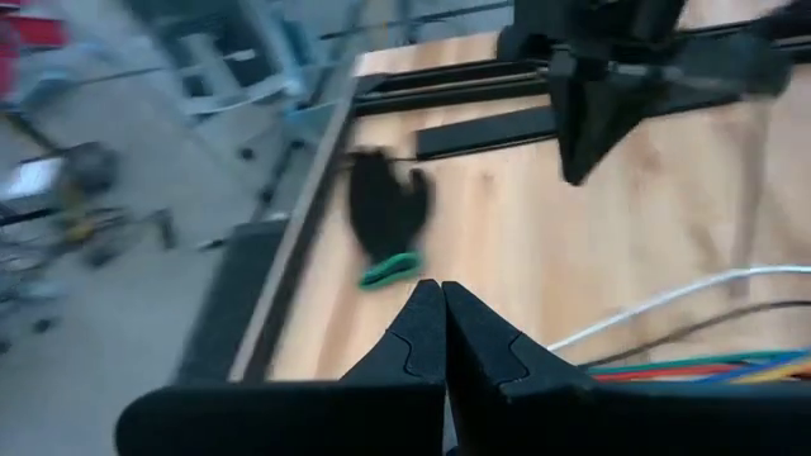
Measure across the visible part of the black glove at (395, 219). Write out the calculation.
True span ≈ 9.6 cm
Endpoints: (350, 219), (427, 219)
Span in the image = 427 - 350 = 77 px
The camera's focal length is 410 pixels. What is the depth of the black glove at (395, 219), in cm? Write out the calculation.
Depth = focal length * true span / span in the image = 410 * 9.6 / 77 = 51.1 cm
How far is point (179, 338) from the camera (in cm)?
157.1
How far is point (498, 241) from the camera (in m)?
0.45
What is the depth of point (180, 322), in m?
1.62
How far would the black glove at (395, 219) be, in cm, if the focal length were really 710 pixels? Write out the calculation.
Depth = focal length * true span / span in the image = 710 * 9.6 / 77 = 88.5 cm
